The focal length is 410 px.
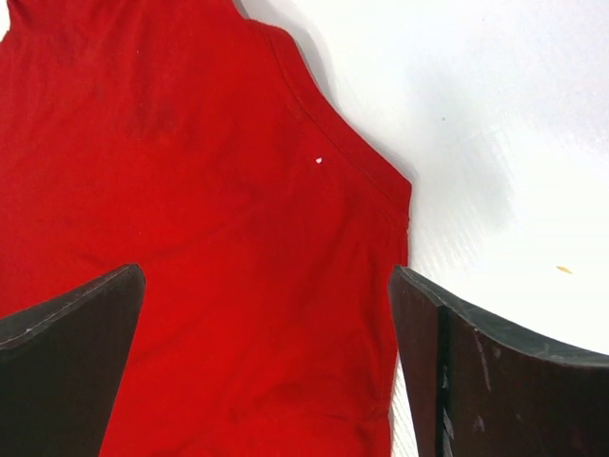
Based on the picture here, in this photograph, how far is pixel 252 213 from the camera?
0.27m

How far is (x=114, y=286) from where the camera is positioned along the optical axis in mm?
122

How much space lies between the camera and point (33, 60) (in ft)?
1.17

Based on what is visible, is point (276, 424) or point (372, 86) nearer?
point (372, 86)

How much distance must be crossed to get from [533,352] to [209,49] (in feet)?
0.90

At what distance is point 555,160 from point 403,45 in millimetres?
100

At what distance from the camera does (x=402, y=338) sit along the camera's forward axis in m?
0.13

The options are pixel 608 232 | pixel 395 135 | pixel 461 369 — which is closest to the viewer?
pixel 461 369

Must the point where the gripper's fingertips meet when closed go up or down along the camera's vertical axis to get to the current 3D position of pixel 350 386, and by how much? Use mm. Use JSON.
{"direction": "down", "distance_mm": 80}

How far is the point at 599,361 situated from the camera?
65 mm

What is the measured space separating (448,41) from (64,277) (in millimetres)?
353

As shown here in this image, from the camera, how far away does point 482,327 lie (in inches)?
3.51

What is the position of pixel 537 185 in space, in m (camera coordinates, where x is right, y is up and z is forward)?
(0.116, 0.022, 0.212)

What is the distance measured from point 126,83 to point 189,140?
8.0cm

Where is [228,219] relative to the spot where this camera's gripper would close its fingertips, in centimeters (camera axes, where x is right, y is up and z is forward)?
(-3.6, 2.3, 13.2)

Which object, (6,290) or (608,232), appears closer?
(608,232)

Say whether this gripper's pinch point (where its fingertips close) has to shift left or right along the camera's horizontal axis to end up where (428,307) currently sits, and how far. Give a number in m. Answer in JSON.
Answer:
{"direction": "right", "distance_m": 0.048}

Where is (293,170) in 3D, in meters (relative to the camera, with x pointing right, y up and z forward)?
(-0.008, 0.037, 0.260)

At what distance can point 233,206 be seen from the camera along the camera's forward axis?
10.96 inches

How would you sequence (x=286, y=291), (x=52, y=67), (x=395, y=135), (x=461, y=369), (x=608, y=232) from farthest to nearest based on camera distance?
(x=52, y=67), (x=286, y=291), (x=395, y=135), (x=608, y=232), (x=461, y=369)

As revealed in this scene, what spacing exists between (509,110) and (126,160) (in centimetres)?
26.7

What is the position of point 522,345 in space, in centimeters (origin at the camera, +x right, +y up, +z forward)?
(4.0, -2.2, 7.8)

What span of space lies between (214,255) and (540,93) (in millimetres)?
215

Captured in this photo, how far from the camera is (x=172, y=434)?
312 mm

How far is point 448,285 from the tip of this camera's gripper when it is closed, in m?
0.13

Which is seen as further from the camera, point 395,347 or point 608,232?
point 395,347

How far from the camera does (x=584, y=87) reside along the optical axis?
0.20 meters
